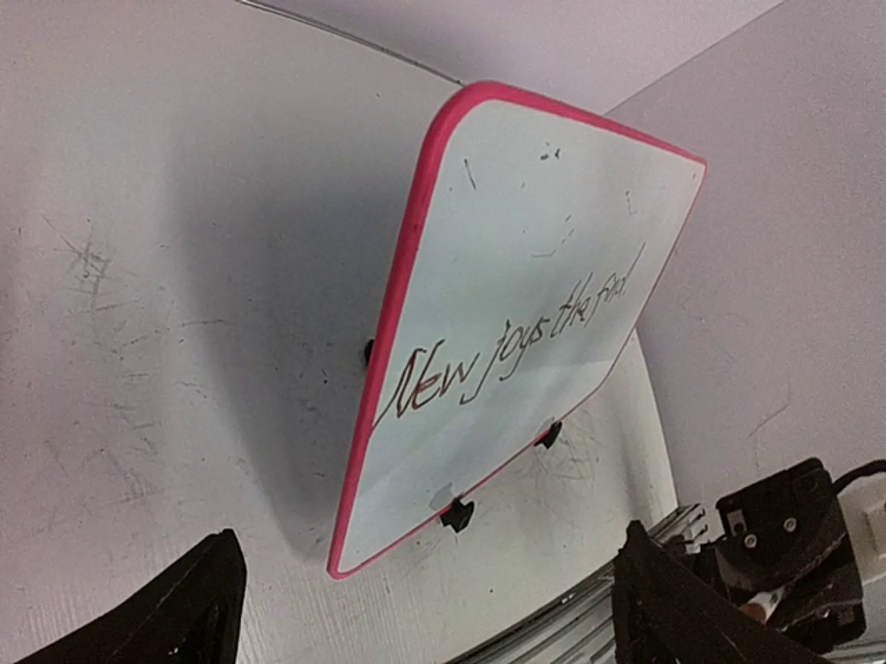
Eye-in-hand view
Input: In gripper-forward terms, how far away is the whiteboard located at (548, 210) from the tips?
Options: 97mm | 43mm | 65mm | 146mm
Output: 146mm
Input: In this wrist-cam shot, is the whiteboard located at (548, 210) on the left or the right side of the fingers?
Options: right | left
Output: right
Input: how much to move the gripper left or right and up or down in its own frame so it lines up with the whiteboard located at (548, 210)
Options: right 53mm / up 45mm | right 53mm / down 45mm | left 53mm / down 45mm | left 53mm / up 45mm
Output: right 53mm / up 45mm
